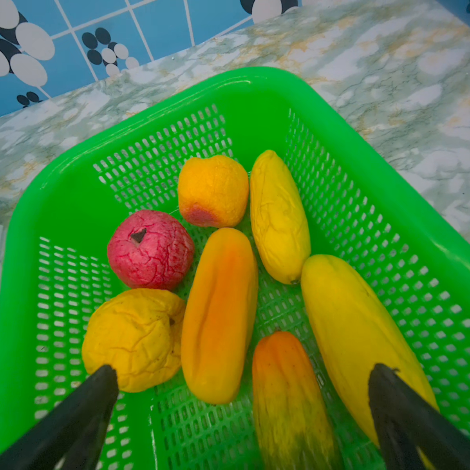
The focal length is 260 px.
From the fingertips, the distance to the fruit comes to 3.7 inches.
